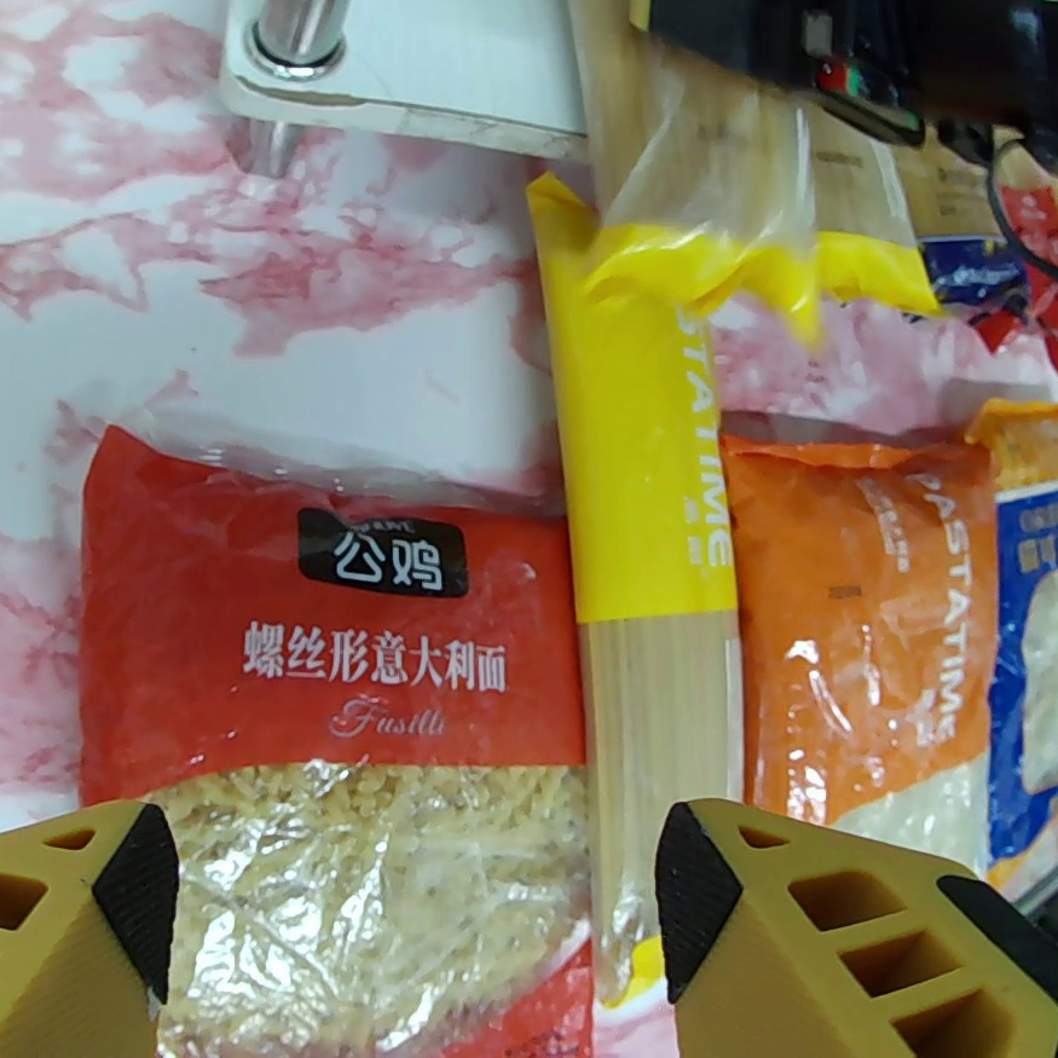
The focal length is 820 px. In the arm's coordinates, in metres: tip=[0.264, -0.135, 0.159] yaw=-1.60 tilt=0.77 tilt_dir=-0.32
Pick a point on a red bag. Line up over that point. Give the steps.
Red bag: pixel (341, 686)
Going straight down, the gripper lands at: (255, 735)
Error right in the picture ≈ 0.023 m
Error up in the picture ≈ 0.013 m
Picture right, in the arm's axes = (cos(yaw), sin(yaw)) = (cos(-1.60), sin(-1.60)) = (-0.029, -1.000)
Picture up, in the arm's axes = (-sin(yaw), cos(yaw)) = (1.000, -0.029)
Move = error right × picture right + error up × picture up = 0.023 × (-0.029, -1.000) + 0.013 × (1.000, -0.029) = (0.012, -0.023) m
Target = tip + move = (0.264, -0.135) + (0.012, -0.023) = (0.276, -0.158) m
Length of the move = √(0.012² + (-0.023)²) = 0.026 m
Already lined up (within 0.02 m)? 0.026 ≥ 0.02, so no
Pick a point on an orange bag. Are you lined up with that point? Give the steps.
Orange bag: pixel (867, 561)
Going straight down, the gripper lands at: (255, 735)
Error right in the picture ≈ 0.220 m
Error up in the picture ≈ 0.044 m
Picture right, in the arm's axes = (cos(yaw), sin(yaw)) = (cos(-1.60), sin(-1.60)) = (-0.029, -1.000)
Picture up, in the arm's axes = (-sin(yaw), cos(yaw)) = (1.000, -0.029)
Move = error right × picture right + error up × picture up = 0.220 × (-0.029, -1.000) + 0.044 × (1.000, -0.029) = (0.038, -0.221) m
Target = tip + move = (0.264, -0.135) + (0.038, -0.221) = (0.302, -0.356) m
Length of the move = √(0.038² + (-0.221)²) = 0.224 m
Lined up (within 0.02 m)? 0.224 ≥ 0.02, so no
